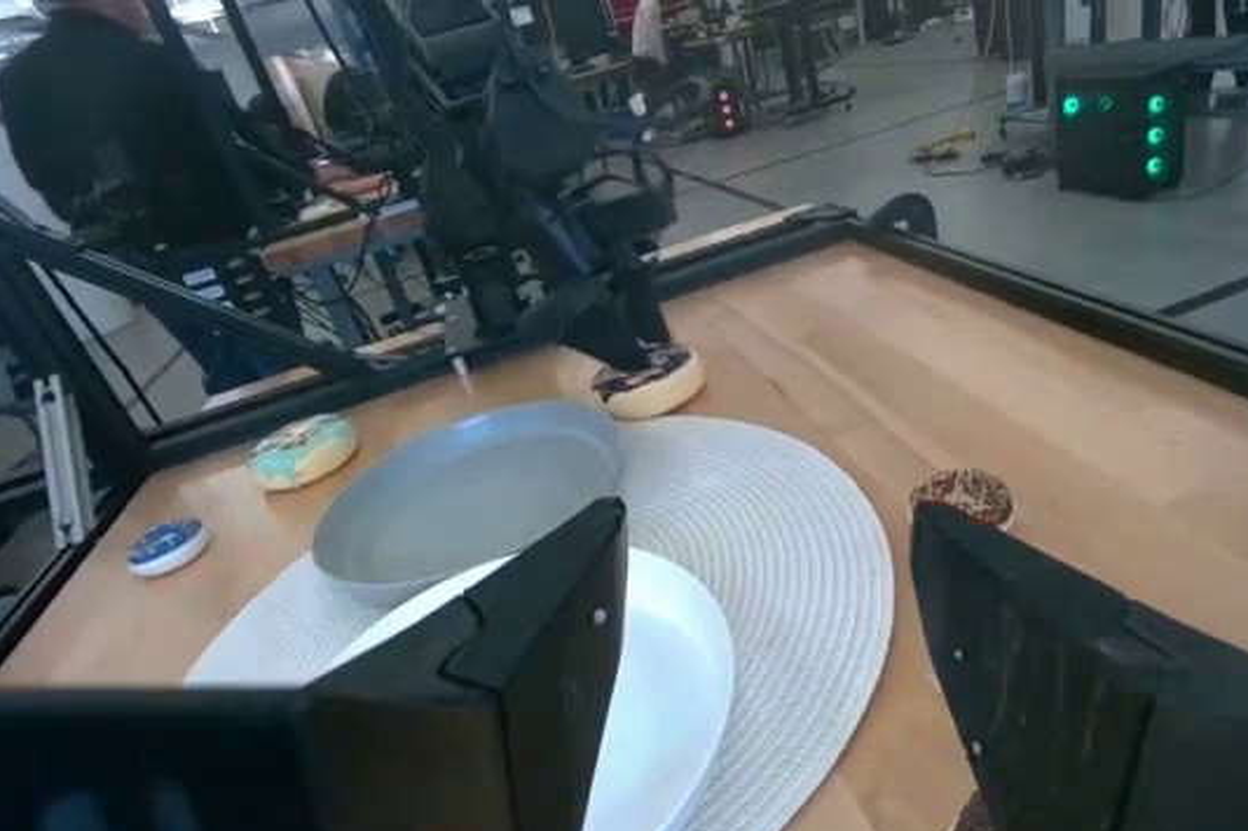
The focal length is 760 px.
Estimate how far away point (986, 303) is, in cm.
57.9
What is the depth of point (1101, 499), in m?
0.36
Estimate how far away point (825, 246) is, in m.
0.79
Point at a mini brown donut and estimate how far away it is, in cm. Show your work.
Position in the image: (965, 490)
Opposite edges: (923, 484), (1012, 504)
Span in the image = sqrt((1012 - 923)**2 + (504 - 484)**2) = 91 px
Real span ~ 4.2 cm
Distance = focal length * real span / span in the image = 760 * 4.2 / 91 = 35.1 cm
